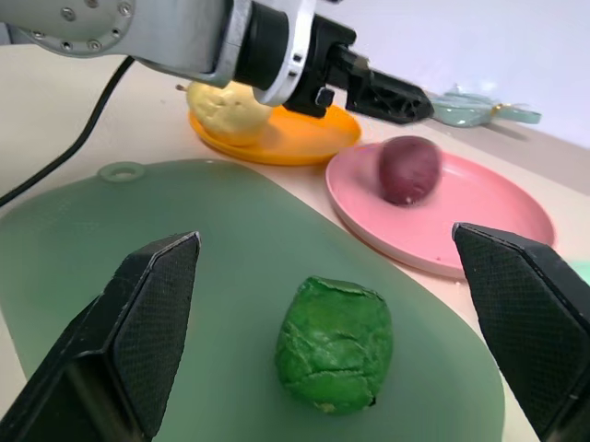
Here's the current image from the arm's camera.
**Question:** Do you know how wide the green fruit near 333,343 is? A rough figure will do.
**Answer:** ~0.05 metres

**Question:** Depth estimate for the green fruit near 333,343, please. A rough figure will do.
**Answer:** ~0.15 metres

